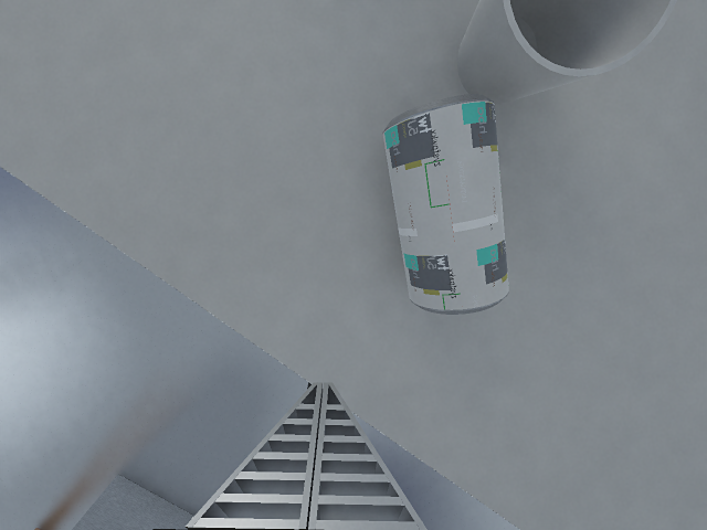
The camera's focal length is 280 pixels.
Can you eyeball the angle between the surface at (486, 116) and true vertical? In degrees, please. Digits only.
56
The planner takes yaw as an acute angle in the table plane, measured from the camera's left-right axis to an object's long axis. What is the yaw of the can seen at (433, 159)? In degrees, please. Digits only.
79
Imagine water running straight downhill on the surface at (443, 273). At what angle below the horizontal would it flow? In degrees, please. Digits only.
30
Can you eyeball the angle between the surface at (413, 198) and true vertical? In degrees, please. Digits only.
39
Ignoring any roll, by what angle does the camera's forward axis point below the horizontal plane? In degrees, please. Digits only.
77
